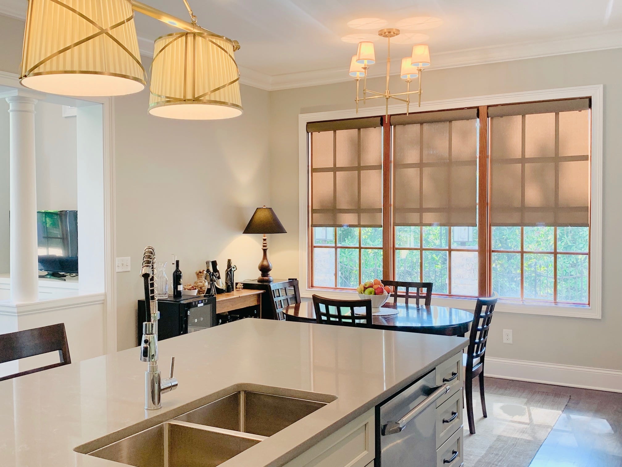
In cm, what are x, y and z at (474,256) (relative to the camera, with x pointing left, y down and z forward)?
(-148, 21, 515)

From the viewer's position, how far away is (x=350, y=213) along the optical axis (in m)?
5.70

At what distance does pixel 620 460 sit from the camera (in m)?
3.28

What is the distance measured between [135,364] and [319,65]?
409 cm

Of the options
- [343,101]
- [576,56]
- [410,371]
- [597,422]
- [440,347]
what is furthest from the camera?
[343,101]

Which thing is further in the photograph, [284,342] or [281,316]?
[281,316]

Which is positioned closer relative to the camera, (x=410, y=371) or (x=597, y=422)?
(x=410, y=371)

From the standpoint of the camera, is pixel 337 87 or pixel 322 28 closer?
pixel 322 28

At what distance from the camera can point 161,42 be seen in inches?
66.2

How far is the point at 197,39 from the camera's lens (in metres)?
1.65

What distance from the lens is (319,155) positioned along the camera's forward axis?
19.2ft

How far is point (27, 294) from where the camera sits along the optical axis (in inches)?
151

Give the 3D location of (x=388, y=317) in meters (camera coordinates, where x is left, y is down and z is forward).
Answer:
(-0.52, 0.56, 3.79)

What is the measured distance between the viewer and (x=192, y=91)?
1633mm

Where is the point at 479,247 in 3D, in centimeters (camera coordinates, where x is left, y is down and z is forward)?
(-150, 13, 508)

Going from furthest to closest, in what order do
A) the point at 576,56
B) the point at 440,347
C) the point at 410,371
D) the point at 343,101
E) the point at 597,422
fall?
the point at 343,101 → the point at 576,56 → the point at 597,422 → the point at 440,347 → the point at 410,371

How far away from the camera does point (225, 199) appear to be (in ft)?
18.0

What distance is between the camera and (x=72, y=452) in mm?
1255

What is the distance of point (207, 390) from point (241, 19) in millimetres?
3204

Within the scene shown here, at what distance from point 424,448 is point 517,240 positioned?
10.9 feet

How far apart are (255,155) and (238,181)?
1.27ft

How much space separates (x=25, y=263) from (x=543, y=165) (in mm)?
4084

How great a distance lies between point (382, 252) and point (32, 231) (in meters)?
3.09
